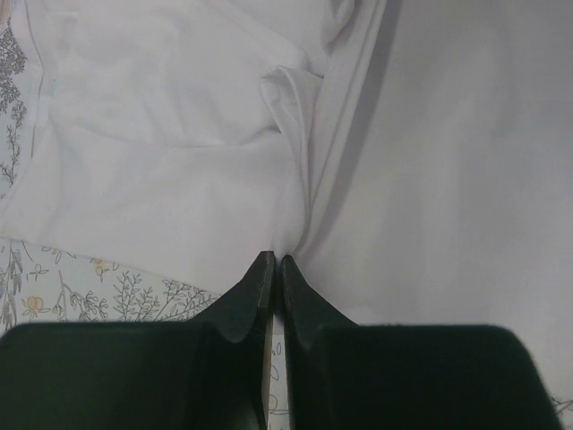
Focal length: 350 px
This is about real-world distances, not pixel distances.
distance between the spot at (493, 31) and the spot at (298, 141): 11.1 cm.
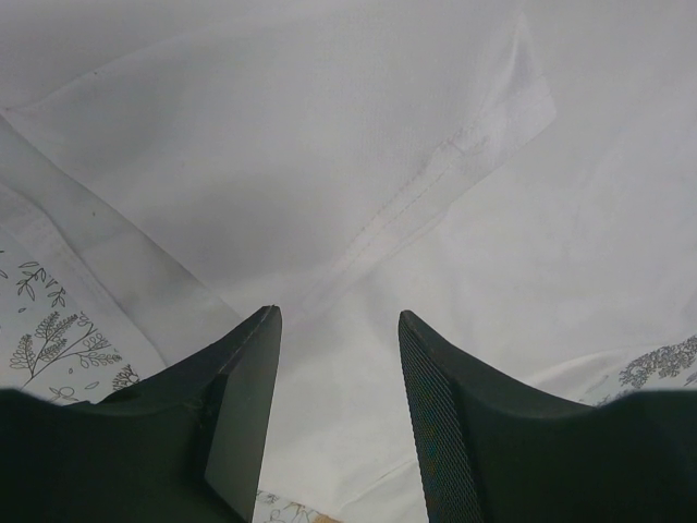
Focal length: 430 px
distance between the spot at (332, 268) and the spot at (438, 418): 11.6 cm.
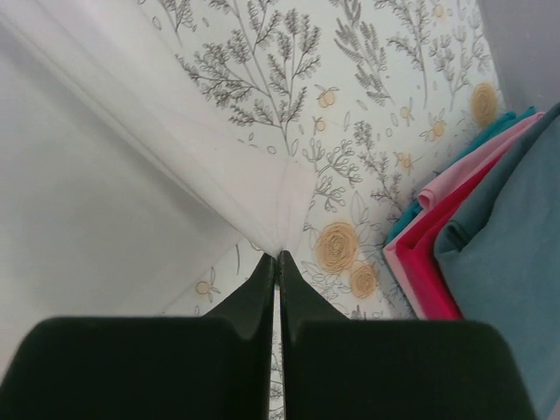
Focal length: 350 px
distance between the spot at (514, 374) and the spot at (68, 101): 19.9 cm.
